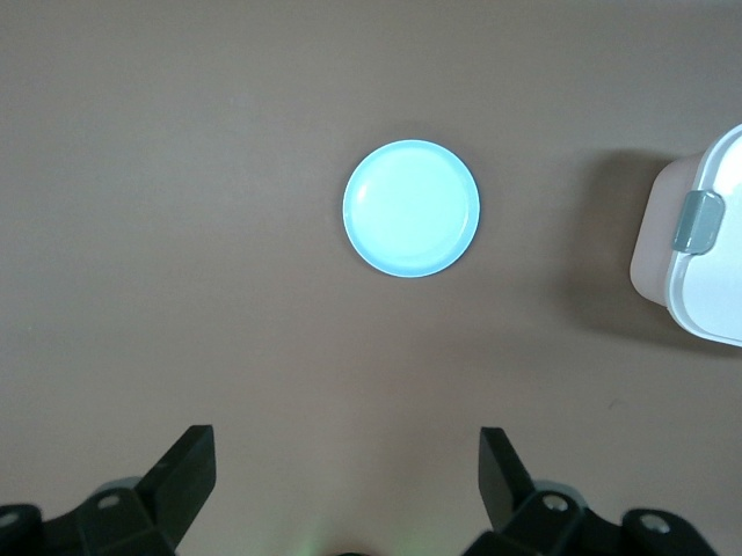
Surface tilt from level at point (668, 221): 75 degrees
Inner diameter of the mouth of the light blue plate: 7 in
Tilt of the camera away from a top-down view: 8 degrees
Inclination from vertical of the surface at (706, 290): 88 degrees
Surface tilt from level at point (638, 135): 0 degrees
